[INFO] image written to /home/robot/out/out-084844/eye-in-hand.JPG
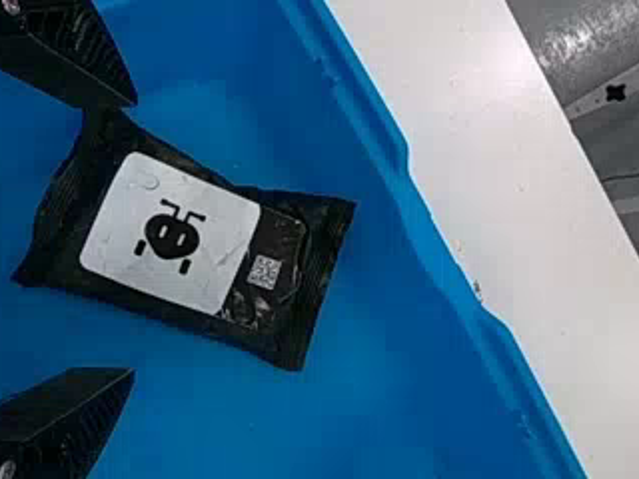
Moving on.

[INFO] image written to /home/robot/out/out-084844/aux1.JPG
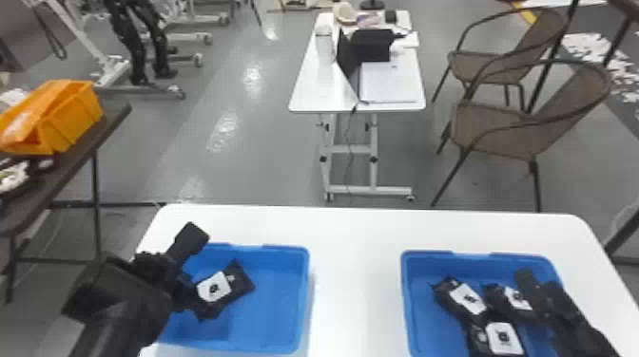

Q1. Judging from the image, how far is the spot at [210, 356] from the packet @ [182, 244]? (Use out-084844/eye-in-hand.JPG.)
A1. 6.7 cm

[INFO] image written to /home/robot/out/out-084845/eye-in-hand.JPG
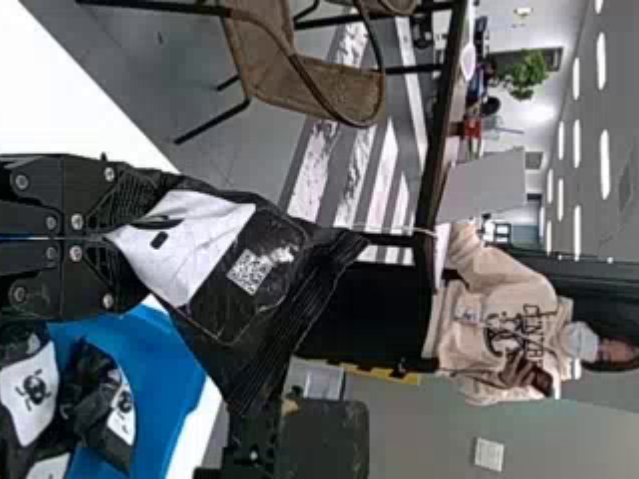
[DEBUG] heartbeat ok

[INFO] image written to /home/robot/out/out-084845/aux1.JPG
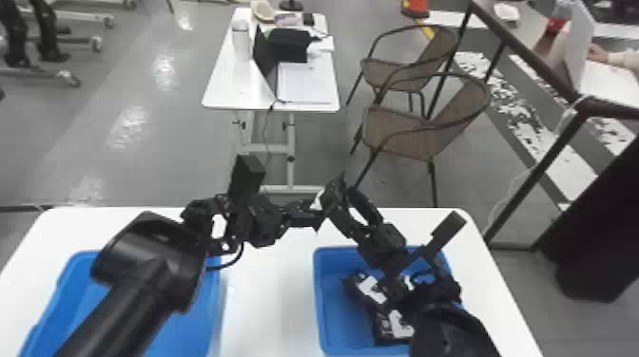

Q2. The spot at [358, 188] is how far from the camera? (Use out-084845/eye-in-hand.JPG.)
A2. 378.2 cm

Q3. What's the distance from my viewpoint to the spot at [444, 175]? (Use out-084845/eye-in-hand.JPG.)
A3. 146.0 cm

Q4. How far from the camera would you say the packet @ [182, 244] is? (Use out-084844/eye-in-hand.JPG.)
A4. 18.7 cm

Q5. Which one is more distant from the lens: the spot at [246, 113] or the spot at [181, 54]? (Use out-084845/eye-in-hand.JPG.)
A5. The spot at [246, 113]

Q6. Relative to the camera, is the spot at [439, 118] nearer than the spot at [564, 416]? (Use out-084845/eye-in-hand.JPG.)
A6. Yes

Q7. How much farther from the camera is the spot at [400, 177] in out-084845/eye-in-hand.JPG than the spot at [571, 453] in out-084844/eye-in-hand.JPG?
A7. 512.0 cm

